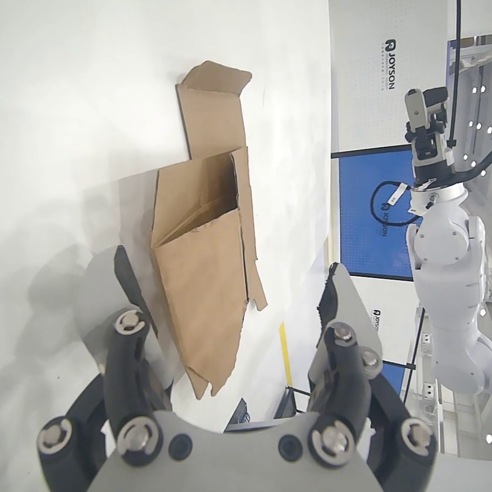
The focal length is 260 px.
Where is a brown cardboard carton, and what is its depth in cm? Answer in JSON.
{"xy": [202, 236], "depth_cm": 15.5}
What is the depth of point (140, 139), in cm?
14.4
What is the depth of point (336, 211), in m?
3.02
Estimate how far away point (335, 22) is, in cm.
218.4
